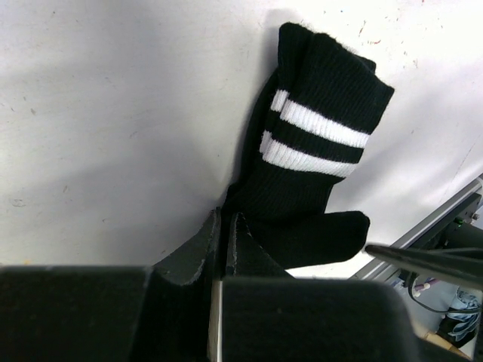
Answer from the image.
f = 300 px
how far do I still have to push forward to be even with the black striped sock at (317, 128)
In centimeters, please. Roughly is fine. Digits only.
3

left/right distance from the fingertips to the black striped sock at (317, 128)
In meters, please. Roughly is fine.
0.04 to the right

